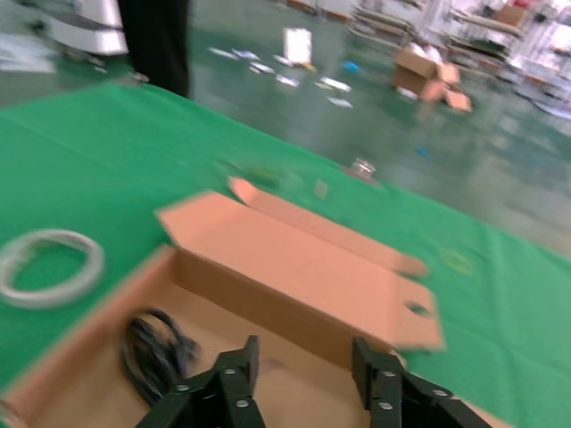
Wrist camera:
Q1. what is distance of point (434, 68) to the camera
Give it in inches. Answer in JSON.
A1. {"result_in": 142.6}

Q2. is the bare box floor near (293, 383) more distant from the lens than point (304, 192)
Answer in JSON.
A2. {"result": false}

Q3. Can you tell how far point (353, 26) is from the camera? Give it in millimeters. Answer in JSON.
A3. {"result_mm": 5789}

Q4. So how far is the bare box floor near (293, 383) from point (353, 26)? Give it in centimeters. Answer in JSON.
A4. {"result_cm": 649.4}

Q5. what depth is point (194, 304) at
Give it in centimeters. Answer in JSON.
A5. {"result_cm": 36.3}

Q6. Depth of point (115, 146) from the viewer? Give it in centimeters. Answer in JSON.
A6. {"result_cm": 55.9}

